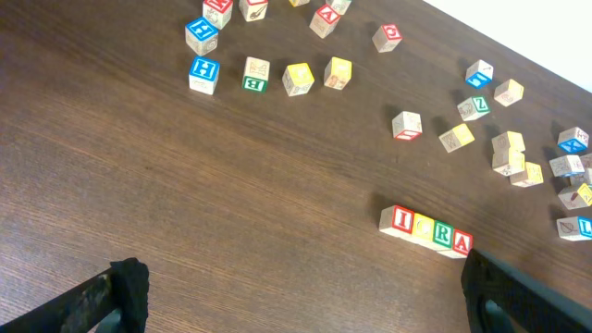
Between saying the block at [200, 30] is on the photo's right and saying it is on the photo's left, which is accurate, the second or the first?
the second
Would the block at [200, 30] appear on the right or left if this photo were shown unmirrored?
left
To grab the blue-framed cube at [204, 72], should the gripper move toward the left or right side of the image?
left
